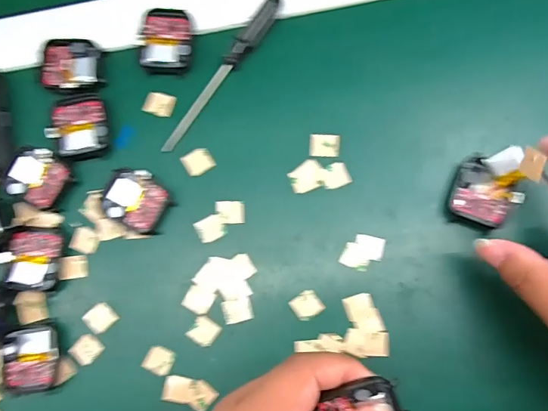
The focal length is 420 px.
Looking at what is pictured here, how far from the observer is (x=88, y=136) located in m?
0.300

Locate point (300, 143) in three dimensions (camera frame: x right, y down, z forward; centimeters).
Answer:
(1.8, -4.2, 29.9)

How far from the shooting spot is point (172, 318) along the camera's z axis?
0.900ft

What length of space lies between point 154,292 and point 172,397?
0.227ft

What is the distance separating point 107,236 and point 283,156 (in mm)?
133

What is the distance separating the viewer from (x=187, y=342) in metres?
0.272

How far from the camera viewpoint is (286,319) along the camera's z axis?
10.79 inches

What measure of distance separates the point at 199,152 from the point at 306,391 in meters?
0.178

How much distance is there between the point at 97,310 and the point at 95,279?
0.022 meters

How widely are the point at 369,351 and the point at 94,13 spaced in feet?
1.004

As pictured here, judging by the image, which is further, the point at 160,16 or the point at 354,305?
the point at 160,16

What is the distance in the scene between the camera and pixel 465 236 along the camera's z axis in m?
0.280

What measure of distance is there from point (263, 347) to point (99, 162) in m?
0.171

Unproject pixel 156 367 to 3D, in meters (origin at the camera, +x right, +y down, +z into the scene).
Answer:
(-0.077, 0.107, 0.269)

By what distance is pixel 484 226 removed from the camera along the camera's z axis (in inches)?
10.91

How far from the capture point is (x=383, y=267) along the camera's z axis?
0.278 m

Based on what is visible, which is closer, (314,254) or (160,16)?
(314,254)

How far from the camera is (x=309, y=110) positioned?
0.302 m

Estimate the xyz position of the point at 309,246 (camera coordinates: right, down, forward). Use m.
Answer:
(0.024, 0.028, 0.283)

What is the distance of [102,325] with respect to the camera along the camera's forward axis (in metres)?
0.275
